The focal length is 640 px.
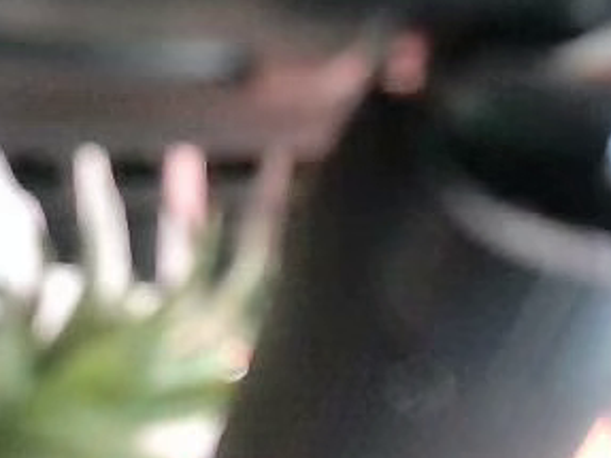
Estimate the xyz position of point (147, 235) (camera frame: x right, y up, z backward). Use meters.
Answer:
(-0.034, -0.001, -0.136)

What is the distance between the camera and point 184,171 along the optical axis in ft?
0.443

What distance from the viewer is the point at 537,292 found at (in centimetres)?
5.7

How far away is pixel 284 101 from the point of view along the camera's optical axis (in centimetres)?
6.9

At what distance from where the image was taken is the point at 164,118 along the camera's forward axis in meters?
0.072

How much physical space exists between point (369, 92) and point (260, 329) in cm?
2.6

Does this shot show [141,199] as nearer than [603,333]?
No

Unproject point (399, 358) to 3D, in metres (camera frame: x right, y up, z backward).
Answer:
(0.008, -0.012, -0.060)

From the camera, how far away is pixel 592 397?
6.7 cm

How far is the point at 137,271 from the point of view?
0.152m

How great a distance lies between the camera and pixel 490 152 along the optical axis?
0.196 ft

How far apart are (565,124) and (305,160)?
0.035 meters

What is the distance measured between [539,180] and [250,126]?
3.1 cm

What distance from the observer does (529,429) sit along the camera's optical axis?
68 millimetres

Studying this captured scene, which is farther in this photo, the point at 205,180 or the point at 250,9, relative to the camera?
the point at 205,180

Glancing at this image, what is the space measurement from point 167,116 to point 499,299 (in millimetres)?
39

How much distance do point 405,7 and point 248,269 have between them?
114 millimetres

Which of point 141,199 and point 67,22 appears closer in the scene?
point 67,22

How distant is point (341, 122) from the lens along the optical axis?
0.067m

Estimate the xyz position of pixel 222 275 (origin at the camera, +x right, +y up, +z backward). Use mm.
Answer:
(-21, -11, -159)
